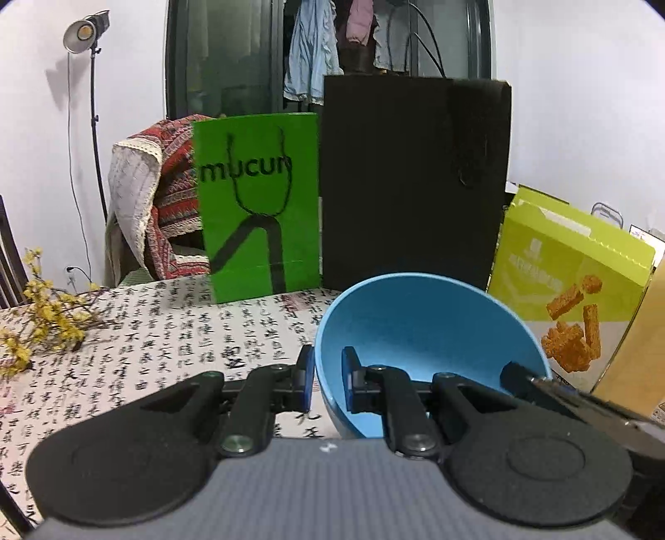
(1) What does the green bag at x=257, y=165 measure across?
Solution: 17.6cm.
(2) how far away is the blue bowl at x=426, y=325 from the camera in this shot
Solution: 24.5cm.
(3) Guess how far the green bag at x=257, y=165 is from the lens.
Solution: 40.6cm.
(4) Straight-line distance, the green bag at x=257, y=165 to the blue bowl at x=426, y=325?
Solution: 31.0cm.
